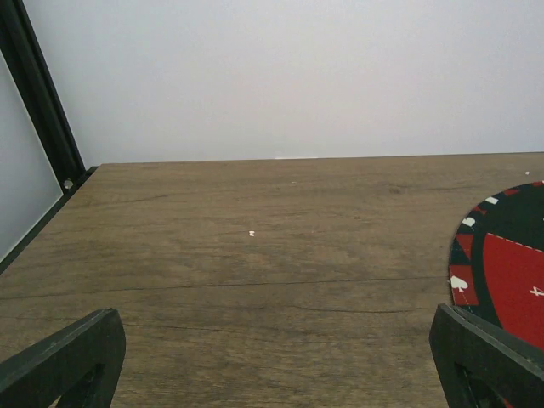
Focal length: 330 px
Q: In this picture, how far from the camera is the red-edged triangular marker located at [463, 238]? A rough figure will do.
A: Roughly 0.31 metres.
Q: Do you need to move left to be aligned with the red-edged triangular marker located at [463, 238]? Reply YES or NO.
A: NO.
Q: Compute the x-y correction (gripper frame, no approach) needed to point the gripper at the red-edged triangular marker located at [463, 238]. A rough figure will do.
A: Right 0.18 metres / down 0.09 metres.
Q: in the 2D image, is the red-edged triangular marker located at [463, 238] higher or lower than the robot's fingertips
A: Higher.
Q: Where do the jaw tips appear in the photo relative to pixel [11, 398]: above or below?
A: Above.
